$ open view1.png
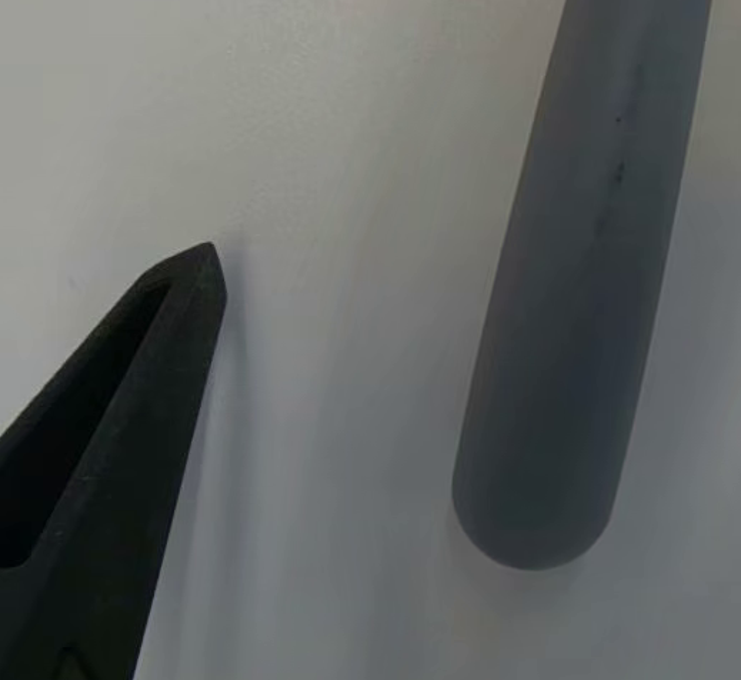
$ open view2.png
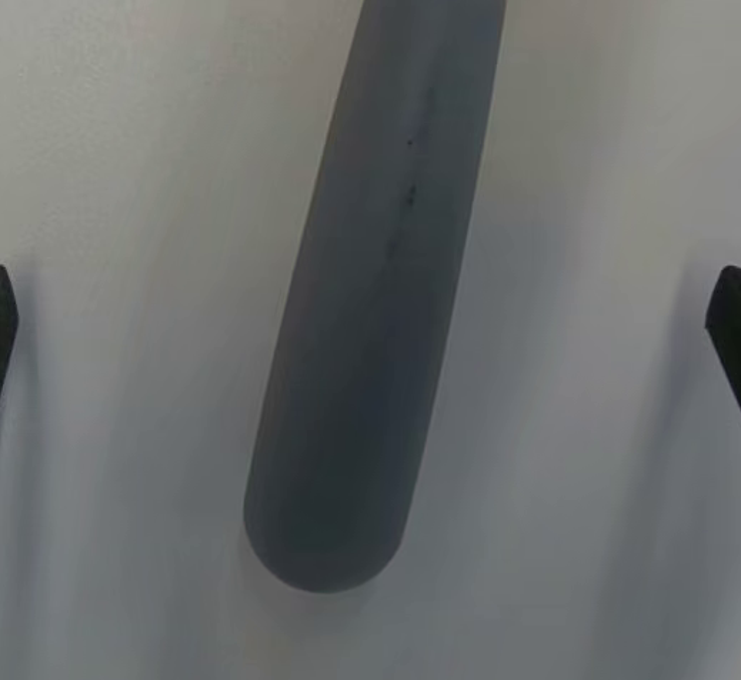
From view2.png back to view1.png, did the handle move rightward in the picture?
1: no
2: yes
2
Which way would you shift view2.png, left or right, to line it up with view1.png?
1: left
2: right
2
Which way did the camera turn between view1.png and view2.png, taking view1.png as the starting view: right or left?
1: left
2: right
2
